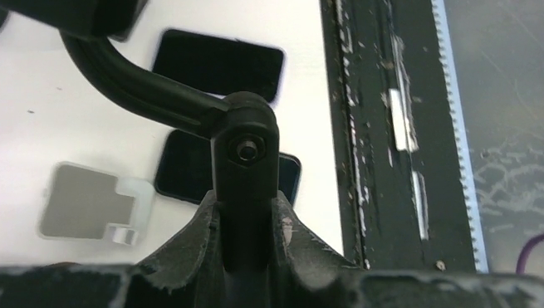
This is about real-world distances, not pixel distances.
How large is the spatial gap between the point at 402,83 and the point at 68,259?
416 millimetres

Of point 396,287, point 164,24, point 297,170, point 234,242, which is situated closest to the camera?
point 396,287

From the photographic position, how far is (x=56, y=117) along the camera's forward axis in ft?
1.297

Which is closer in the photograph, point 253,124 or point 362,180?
point 253,124

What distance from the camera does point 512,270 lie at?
1.268 ft

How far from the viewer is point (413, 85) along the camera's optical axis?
418 mm

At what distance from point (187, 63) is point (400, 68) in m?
0.245

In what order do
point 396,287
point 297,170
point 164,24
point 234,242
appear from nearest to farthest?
point 396,287 → point 234,242 → point 297,170 → point 164,24

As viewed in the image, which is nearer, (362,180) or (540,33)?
(362,180)

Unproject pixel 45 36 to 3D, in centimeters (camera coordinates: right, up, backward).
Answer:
(-27.2, 14.2, -41.3)

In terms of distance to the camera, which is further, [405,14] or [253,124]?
[405,14]

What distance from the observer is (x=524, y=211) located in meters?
0.398

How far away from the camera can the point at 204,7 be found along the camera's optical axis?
42.7cm

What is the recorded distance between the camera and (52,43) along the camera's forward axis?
0.411 m

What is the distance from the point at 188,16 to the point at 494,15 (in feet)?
1.200

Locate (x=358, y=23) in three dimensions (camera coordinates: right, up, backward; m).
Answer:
(0.102, 0.155, -0.432)

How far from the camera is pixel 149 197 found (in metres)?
0.380

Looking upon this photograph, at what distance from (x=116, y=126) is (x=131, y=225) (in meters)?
0.114

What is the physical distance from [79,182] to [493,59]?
0.463 metres

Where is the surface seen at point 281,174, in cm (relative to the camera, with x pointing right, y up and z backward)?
(0.9, -2.2, -38.7)

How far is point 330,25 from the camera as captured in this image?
43.3 centimetres

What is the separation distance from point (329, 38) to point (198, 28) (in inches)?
6.11

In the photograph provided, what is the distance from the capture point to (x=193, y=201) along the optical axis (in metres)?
0.377
